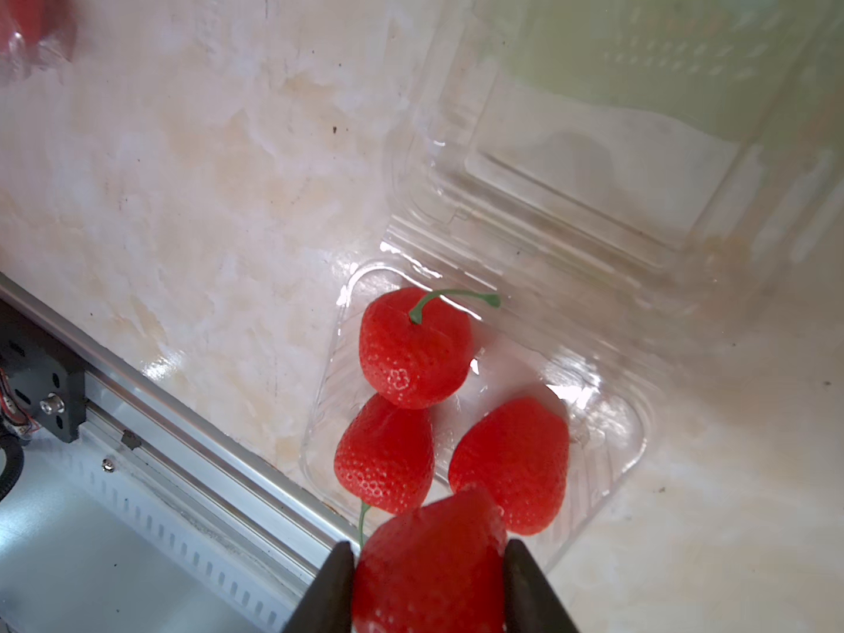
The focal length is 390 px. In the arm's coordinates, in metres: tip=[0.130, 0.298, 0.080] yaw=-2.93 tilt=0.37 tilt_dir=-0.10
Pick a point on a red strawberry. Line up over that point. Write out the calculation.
Red strawberry: pixel (432, 602)
Going straight down, the gripper lands at: (423, 569)
Error right in the picture ≈ 0.007 m
Error up in the picture ≈ 0.010 m, after correcting for the viewing angle (in raw pixels, the point is below the landing spot)
Picture right, in the arm's axes = (cos(yaw), sin(yaw)) = (cos(-2.93), sin(-2.93)) = (-0.978, -0.210)
Picture up, in the arm's axes = (-sin(yaw), cos(yaw)) = (0.210, -0.978)
Move = error right · picture right + error up · picture up = 0.007 · (-0.978, -0.210) + 0.010 · (0.210, -0.978) = (-0.005, -0.011) m
New position = tip + move = (0.130, 0.298) + (-0.005, -0.011) = (0.125, 0.287) m
Distance to move = √((-0.005)² + (-0.011)²) = 0.012 m
Lined up to begin with (within 0.02 m)? 0.012 < 0.02, so yes
